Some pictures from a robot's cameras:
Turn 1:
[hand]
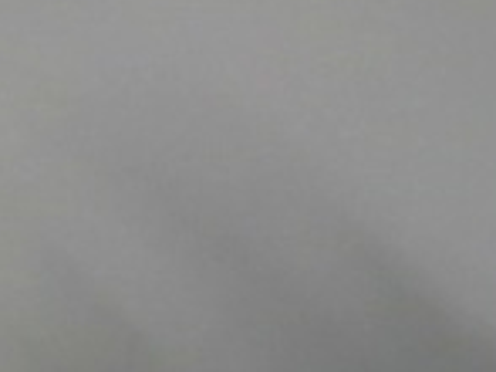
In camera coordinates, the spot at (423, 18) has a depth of 23.3 centimeters.
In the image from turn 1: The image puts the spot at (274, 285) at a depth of 17.4 centimeters.
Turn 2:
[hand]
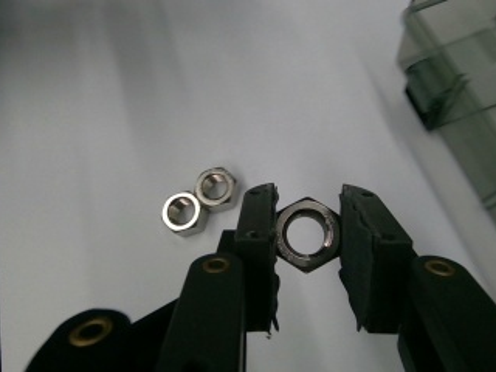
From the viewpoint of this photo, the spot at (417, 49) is 15.5 centimeters away.
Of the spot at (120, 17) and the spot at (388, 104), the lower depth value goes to the spot at (388, 104).
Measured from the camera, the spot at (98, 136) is 22.0 centimeters away.
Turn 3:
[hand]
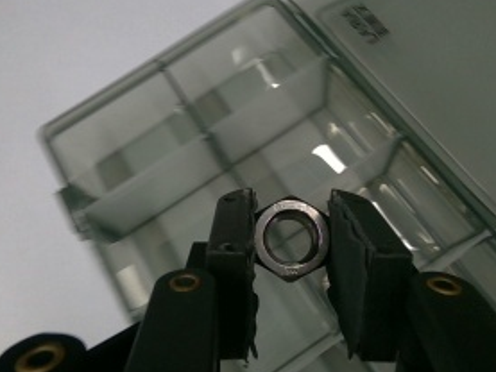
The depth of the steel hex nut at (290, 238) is 18.1 centimeters.
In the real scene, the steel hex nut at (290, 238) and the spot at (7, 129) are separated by 18.7 centimeters, point to point.
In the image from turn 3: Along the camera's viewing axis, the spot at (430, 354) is 5.7 centimeters out.
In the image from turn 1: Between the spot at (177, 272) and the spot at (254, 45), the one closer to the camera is the spot at (177, 272).
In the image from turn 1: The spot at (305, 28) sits 22.8 centimeters from the camera.
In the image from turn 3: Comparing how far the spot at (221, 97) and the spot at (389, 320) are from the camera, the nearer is the spot at (389, 320).
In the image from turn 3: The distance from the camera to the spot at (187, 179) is 19.0 centimeters.
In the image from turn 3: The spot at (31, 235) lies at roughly 21.4 centimeters from the camera.
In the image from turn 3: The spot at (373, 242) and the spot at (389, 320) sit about 1.5 centimeters from each other.
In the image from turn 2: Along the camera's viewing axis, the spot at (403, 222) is 16.2 centimeters out.
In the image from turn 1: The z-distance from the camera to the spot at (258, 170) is 19.4 centimeters.
